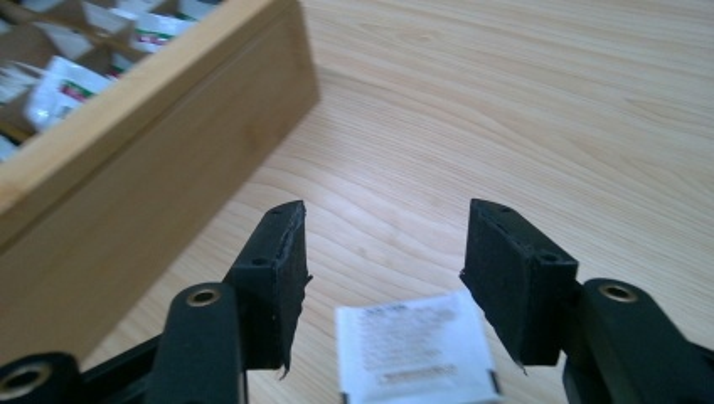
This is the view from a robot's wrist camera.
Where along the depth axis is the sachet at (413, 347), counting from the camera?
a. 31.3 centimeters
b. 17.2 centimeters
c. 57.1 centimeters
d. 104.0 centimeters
b. 17.2 centimeters

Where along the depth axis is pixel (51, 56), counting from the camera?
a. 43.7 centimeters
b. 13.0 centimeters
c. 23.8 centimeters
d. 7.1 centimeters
c. 23.8 centimeters

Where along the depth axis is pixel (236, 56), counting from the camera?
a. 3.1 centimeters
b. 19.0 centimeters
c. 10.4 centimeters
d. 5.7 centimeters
b. 19.0 centimeters

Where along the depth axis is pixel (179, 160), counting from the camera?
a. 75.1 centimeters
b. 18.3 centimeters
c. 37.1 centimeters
b. 18.3 centimeters

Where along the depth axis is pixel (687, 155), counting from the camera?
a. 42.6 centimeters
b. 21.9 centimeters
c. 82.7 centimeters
b. 21.9 centimeters

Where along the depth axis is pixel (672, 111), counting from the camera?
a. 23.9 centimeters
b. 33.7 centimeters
a. 23.9 centimeters

